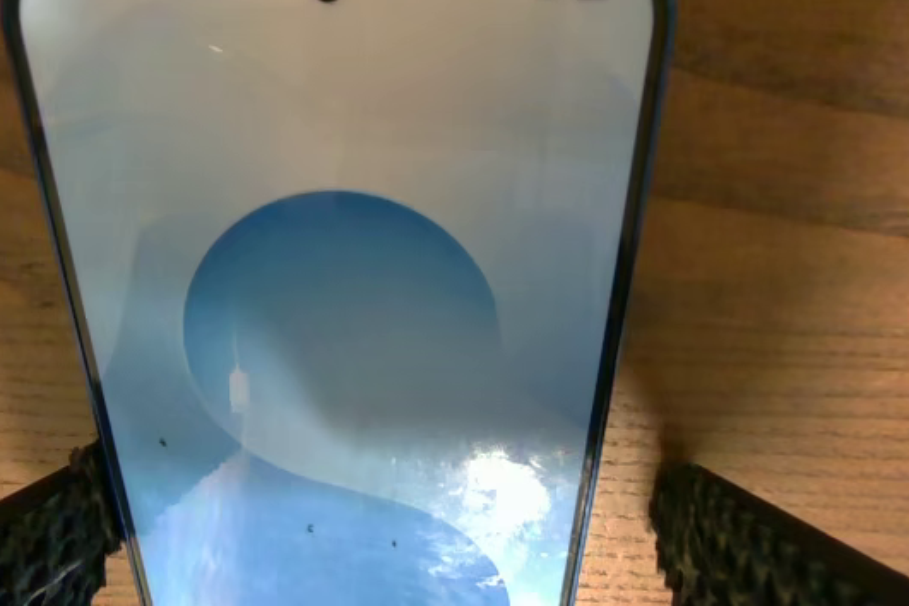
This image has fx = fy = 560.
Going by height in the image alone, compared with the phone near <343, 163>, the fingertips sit lower.
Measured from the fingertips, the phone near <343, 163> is 5.8 centimeters away.
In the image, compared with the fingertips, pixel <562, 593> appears lower.
